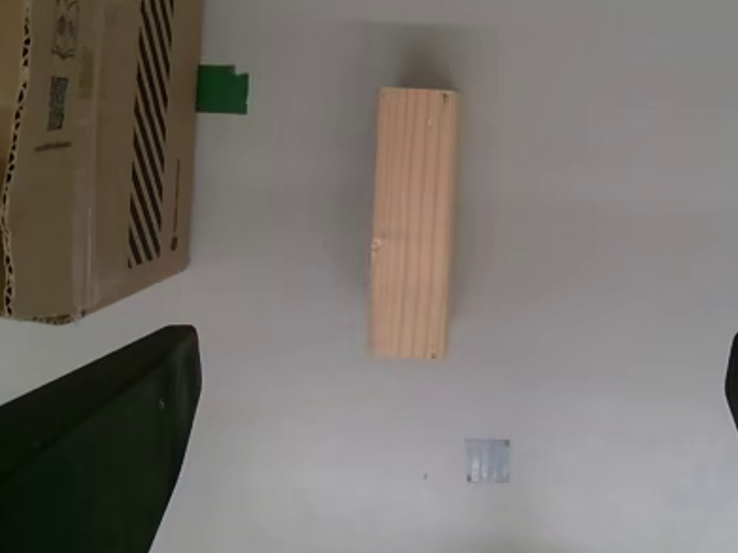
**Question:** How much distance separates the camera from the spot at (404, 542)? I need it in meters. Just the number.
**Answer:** 0.43

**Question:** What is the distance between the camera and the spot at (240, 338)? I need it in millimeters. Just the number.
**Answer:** 427

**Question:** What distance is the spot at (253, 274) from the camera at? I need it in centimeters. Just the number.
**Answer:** 42

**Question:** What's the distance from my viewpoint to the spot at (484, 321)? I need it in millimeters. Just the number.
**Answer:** 403

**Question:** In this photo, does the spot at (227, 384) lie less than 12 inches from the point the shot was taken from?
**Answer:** No.

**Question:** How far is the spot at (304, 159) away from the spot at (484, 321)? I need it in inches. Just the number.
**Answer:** 5

